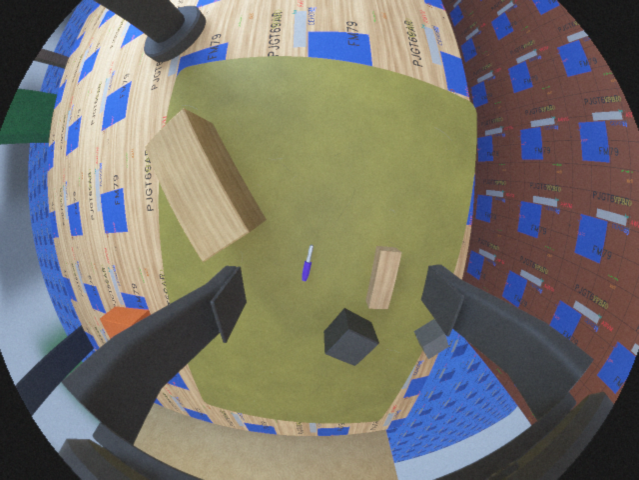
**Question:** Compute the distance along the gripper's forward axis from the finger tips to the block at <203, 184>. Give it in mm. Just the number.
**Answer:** 45

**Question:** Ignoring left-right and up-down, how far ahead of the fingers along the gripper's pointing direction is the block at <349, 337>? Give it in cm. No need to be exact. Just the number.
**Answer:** 6

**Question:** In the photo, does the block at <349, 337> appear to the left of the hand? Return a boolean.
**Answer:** False

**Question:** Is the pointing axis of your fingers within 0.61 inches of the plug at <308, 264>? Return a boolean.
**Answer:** False

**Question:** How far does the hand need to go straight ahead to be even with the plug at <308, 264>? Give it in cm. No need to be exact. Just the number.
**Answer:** 9

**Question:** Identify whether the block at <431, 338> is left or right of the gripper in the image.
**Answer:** right

